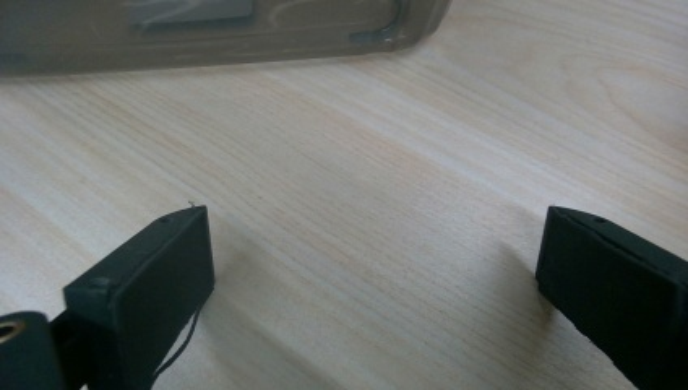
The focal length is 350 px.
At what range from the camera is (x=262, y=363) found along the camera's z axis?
9.1cm

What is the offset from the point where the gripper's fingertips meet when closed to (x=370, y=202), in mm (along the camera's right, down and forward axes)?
(0, -4, -2)

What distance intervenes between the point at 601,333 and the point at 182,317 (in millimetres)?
84

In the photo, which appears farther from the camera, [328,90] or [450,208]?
[328,90]

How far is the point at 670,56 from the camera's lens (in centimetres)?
13.7

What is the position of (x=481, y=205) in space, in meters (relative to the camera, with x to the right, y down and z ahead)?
(0.043, 0.003, 0.110)

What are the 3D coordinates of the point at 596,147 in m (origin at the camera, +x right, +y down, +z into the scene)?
(0.086, -0.016, 0.119)

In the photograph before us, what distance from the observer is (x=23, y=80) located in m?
0.132

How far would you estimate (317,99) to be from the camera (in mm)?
128

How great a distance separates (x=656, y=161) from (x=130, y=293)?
0.153m

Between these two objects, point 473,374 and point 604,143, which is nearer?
point 473,374

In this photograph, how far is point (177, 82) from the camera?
0.132 m

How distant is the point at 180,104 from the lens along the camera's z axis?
0.127 metres

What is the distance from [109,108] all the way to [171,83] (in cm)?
2.3

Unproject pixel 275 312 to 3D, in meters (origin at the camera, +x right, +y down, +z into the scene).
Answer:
(-0.019, 0.032, 0.096)

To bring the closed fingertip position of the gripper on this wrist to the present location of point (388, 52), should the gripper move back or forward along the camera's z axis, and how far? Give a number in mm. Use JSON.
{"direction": "forward", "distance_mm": 25}

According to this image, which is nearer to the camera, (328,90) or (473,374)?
(473,374)

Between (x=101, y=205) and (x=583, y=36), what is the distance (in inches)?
7.42

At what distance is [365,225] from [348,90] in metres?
0.053

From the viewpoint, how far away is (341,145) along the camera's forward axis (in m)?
0.119

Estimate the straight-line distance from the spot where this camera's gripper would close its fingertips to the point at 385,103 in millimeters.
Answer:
42

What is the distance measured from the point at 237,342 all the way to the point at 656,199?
134mm

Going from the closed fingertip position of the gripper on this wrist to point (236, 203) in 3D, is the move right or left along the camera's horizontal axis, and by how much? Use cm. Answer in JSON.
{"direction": "left", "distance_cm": 4.2}

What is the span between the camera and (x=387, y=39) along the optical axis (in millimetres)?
140

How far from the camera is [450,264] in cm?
10.2
